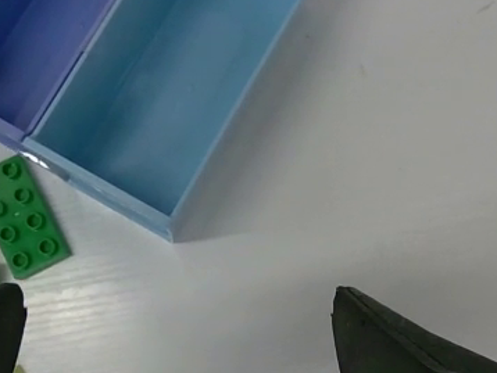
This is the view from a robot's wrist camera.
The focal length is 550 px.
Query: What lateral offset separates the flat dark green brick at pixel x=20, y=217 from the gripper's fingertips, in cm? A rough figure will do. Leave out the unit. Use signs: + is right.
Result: -9
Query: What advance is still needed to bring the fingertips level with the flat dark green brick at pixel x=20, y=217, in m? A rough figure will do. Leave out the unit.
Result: 0.12
